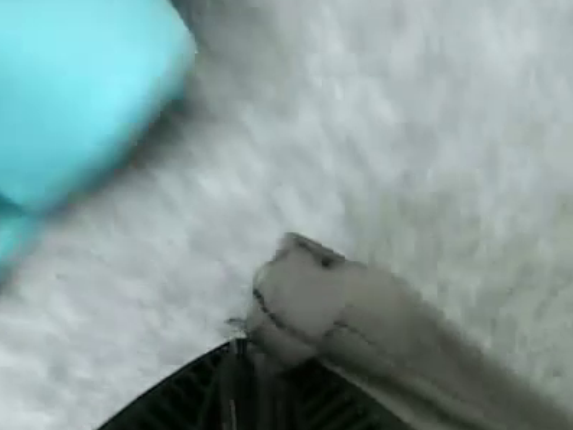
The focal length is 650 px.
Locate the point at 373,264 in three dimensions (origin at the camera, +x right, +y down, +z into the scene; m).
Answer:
(0.021, 0.012, 0.161)

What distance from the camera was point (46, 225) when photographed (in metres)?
0.150

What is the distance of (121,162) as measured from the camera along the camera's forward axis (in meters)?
0.148

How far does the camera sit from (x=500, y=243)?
164 millimetres

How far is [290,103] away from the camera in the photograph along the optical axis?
148 mm

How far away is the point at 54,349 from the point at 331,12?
0.102 m

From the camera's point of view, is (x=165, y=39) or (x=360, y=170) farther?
(x=360, y=170)

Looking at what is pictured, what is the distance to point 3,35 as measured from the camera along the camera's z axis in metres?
0.117

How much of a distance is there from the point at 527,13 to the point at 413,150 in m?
0.037

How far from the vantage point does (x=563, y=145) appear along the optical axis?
0.158 metres

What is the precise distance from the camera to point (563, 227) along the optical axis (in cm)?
16.4

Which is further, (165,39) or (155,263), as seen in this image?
(155,263)

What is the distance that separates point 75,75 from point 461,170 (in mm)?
89

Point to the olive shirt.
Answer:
(328, 306)

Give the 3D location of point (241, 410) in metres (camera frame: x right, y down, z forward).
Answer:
(-0.008, 0.035, 0.117)

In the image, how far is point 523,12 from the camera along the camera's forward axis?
0.146 meters
